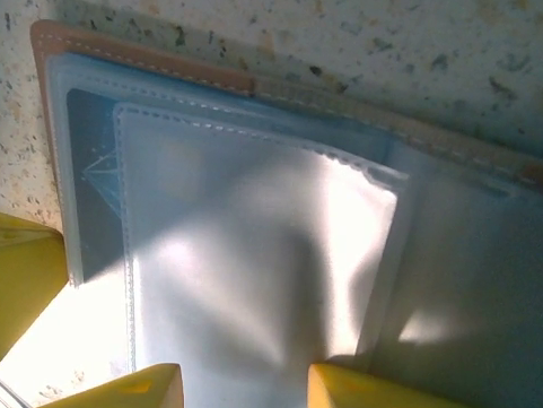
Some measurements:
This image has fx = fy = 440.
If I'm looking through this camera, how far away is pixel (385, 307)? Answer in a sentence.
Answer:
The depth at pixel (385, 307) is 0.076 m.
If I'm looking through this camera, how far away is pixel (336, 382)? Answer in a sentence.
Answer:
The depth at pixel (336, 382) is 0.079 m.
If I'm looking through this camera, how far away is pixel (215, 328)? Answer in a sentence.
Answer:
The depth at pixel (215, 328) is 0.098 m.
